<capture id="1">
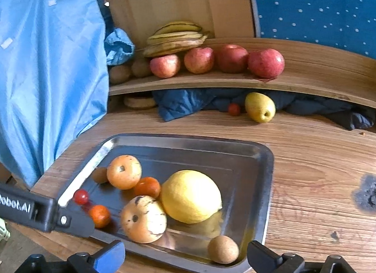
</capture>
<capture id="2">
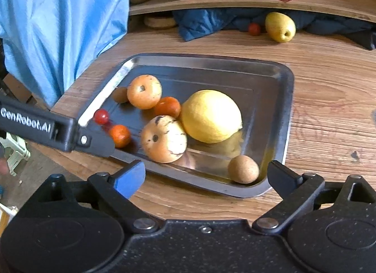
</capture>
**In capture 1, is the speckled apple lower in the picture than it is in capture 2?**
Yes.

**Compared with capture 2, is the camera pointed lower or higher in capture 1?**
Higher.

